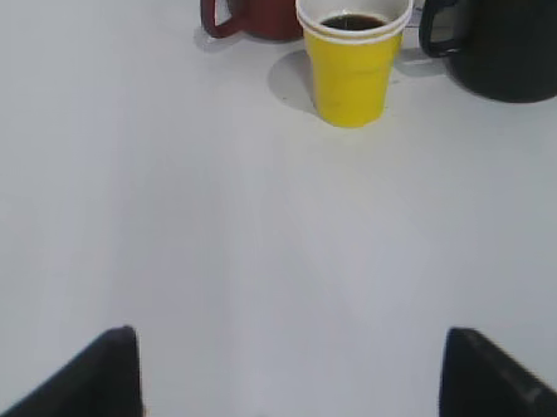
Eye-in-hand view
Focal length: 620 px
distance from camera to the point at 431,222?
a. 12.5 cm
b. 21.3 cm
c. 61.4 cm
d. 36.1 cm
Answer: d. 36.1 cm
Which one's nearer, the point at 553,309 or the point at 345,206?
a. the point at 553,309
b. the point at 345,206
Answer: a. the point at 553,309
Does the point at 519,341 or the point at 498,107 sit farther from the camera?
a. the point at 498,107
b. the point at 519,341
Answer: a. the point at 498,107
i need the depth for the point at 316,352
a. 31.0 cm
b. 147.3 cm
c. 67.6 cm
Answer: a. 31.0 cm
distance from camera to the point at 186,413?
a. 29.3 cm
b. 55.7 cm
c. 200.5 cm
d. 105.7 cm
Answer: a. 29.3 cm
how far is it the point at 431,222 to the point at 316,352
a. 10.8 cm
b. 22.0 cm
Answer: a. 10.8 cm
